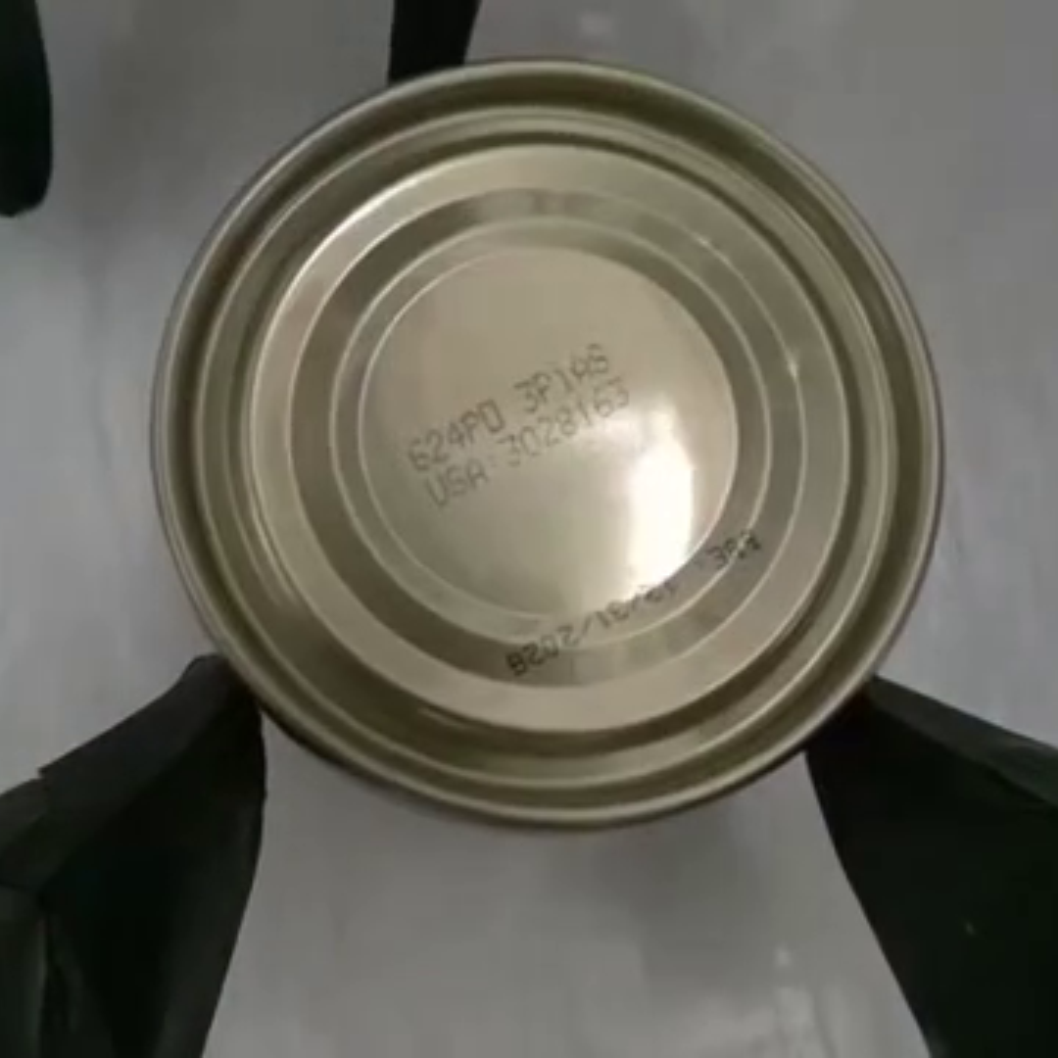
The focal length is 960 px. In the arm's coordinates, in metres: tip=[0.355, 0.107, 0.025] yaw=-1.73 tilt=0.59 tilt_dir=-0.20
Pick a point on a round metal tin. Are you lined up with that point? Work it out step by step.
Round metal tin: at (548, 395)
Spot straight below the gripper: (537, 696)
Offset right in the picture ≈ 0.000 m
Offset up in the picture ≈ 0.027 m
Picture right, in the arm's axes = (cos(yaw), sin(yaw)) = (cos(-1.73), sin(-1.73)) = (-0.159, -0.987)
Picture up, in the arm's axes = (-sin(yaw), cos(yaw)) = (0.987, -0.159)
Move = offset right × picture right + offset up × picture up = 0.000 × (-0.159, -0.987) + 0.027 × (0.987, -0.159) = (0.027, -0.004) m
New position = tip + move = (0.355, 0.107) + (0.027, -0.004) = (0.382, 0.103) m
Distance to move = √(0.027² + (-0.004)²) = 0.027 m
Lined up (within 0.02 m)? 0.027 ≥ 0.02, so no
